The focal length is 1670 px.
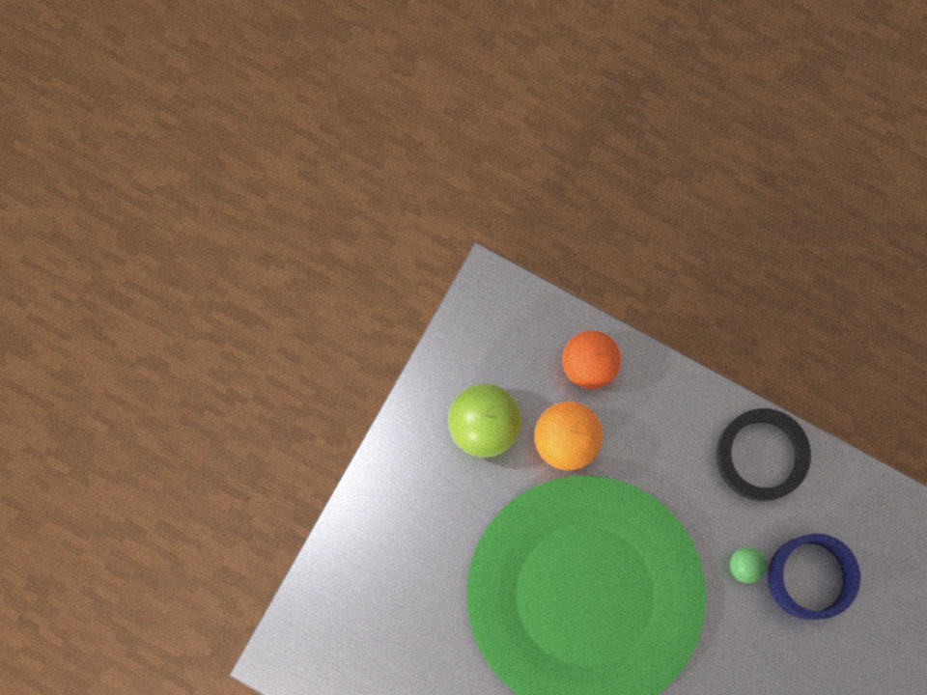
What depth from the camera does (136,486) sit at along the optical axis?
2.62 metres

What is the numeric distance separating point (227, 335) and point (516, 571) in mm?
954

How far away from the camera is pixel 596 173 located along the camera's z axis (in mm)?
2714

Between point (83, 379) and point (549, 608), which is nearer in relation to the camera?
point (549, 608)

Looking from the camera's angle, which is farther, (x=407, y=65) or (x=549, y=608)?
(x=407, y=65)

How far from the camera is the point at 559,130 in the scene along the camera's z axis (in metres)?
2.73

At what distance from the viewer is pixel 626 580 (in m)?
1.86

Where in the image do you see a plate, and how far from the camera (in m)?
(585, 591), 1.858 m

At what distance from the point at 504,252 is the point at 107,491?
735 millimetres

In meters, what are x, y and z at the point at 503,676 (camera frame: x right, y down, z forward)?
(0.044, 0.361, 1.830)

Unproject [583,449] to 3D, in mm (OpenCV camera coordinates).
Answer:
(132, 112, 1825)

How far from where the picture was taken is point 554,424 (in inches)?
71.94

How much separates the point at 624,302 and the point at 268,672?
3.447 ft

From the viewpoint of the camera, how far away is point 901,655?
1.85 metres

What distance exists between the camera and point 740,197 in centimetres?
270.8

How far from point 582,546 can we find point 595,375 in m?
0.19

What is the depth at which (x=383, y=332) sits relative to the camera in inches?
104.96
